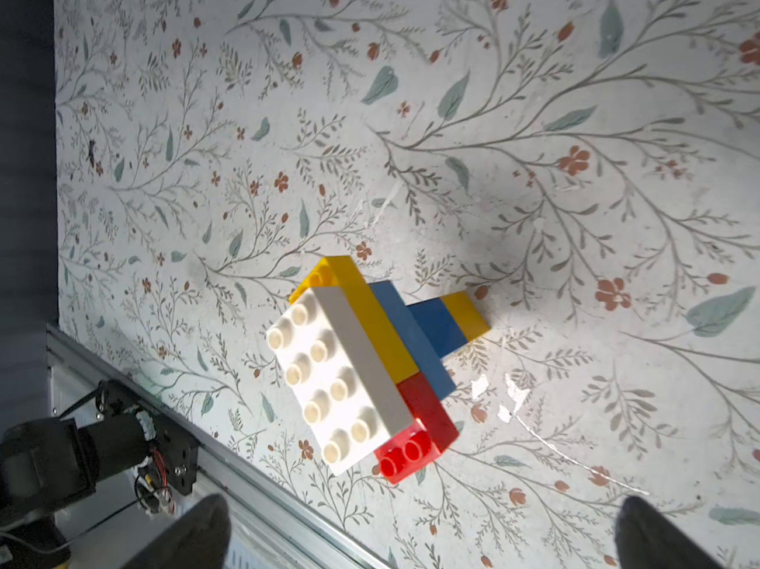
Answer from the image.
- jaw tip to the yellow lego brick near x=471, y=323 distance (inches): 6.4
- the blue brick near x=402, y=318 approach-axis distance ahead of gripper (inches): 3.9
- fingertip-to-blue brick near x=402, y=318 lateral offset (inches; positive means right): -0.5
